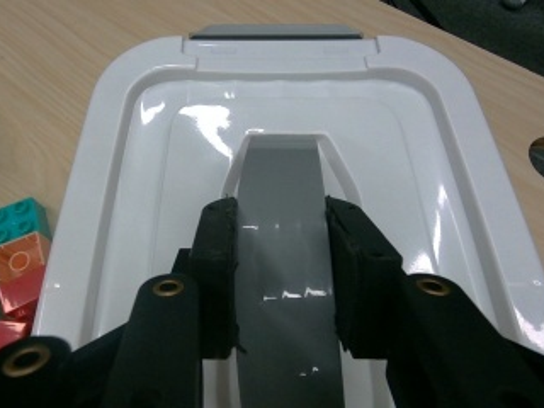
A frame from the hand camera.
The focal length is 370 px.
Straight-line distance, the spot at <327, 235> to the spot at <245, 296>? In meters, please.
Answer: 0.026
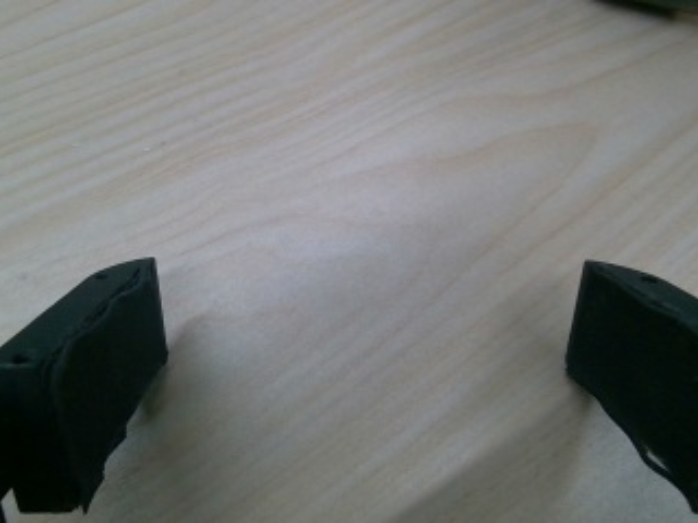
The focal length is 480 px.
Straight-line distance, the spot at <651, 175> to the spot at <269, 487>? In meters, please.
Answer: 0.120
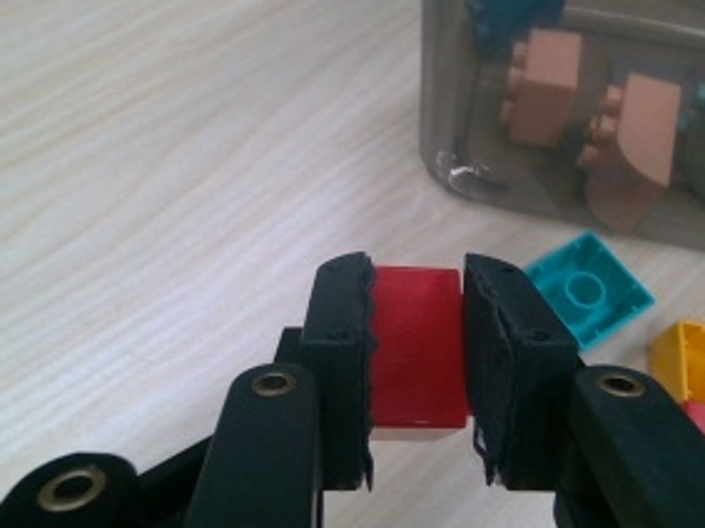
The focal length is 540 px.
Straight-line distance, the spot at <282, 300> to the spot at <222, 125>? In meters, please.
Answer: 0.089
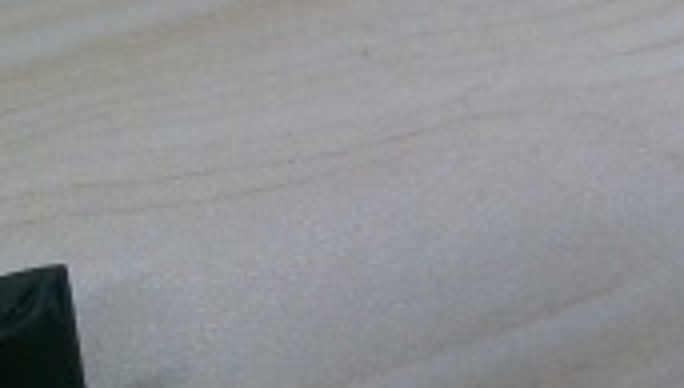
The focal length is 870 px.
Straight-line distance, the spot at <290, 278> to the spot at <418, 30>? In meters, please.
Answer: 0.041
